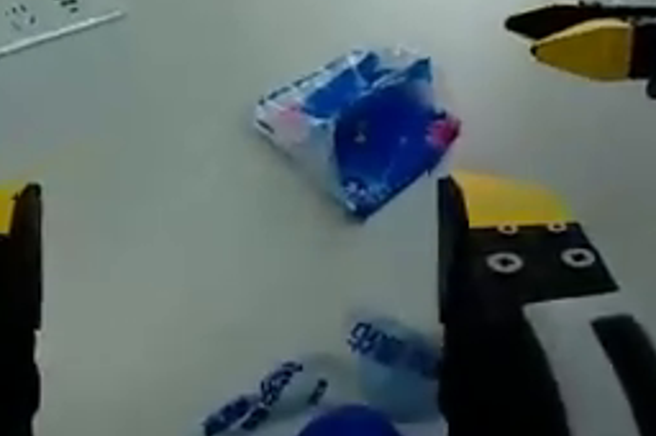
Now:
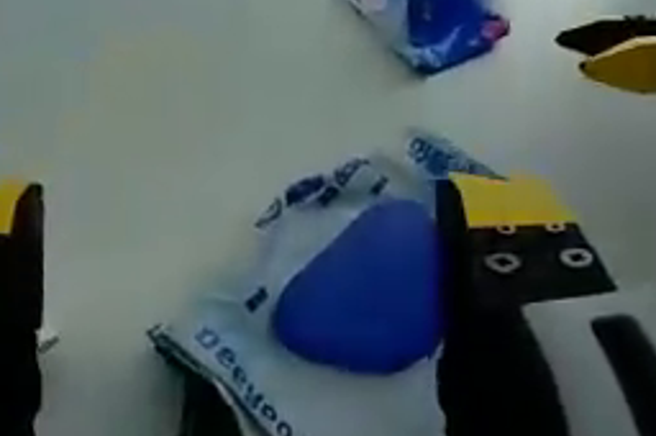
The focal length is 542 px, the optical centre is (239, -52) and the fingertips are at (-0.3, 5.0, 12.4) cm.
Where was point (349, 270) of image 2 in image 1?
out of view
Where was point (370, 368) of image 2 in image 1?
out of view
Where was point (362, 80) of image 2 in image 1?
[287, 234]
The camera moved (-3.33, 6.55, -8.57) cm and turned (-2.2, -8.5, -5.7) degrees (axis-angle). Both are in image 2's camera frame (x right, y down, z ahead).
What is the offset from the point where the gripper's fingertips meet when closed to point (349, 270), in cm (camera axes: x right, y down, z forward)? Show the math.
Same point in image 1: out of view, so can't triangulate
Depth ~ 20.6 cm
Right of the camera ~ 4.9 cm
Down from the camera ~ 14.3 cm
From the fingertips = (right, down, depth) - fingertips = (4.9, 14.3, 20.6) - (-0.3, 5.0, 12.4) = (5.2, 9.3, 8.2) cm
Between the fingers? no
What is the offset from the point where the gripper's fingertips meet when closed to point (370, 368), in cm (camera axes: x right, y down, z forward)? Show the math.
Same point in image 1: out of view, so can't triangulate
Depth ~ 16.5 cm
Right of the camera ~ 5.3 cm
Down from the camera ~ 16.9 cm
From the fingertips = (right, down, depth) - fingertips = (5.3, 16.9, 16.5) - (-0.3, 5.0, 12.4) = (5.6, 11.9, 4.1) cm
Between the fingers? no
